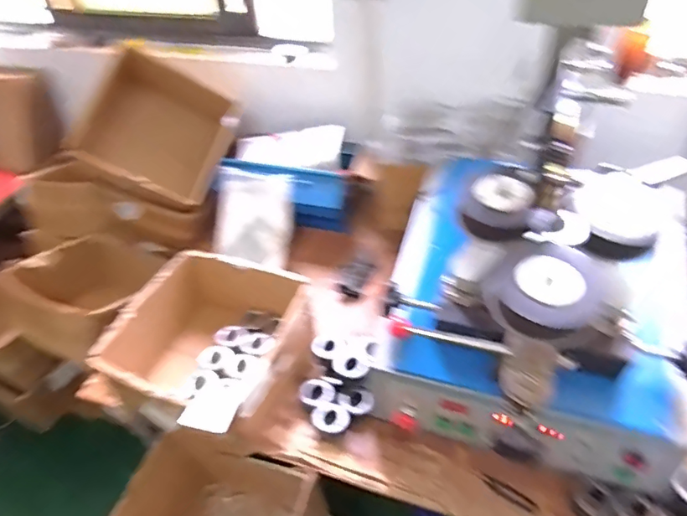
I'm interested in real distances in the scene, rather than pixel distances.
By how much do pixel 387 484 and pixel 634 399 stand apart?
42.7 cm

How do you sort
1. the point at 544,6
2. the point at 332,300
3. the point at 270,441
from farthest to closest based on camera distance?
the point at 332,300 → the point at 270,441 → the point at 544,6

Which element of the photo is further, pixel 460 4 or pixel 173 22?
pixel 173 22

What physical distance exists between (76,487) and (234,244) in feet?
3.52

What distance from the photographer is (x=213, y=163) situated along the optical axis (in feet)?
4.40

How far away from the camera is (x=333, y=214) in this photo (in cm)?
134.7

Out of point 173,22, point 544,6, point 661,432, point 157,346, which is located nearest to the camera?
point 544,6

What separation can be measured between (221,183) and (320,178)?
25.5cm

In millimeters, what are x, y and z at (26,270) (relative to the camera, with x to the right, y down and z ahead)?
(-848, 33, 1332)

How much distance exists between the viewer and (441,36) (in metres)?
1.23

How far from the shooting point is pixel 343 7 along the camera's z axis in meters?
1.23

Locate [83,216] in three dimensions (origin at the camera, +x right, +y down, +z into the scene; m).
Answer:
(-0.934, -0.149, 1.787)

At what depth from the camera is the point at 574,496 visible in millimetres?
820

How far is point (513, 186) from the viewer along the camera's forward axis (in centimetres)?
74.9

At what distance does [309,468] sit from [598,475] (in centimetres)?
48.6

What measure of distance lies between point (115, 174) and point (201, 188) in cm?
25.9

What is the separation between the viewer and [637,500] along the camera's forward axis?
0.79 metres

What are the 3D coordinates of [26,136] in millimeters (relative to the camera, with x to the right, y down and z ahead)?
(-1253, -479, 1967)

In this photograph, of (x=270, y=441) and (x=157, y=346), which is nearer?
(x=270, y=441)

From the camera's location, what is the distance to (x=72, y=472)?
1686 millimetres

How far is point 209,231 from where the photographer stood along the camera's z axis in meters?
1.34

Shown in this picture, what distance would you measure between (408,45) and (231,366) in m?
0.89
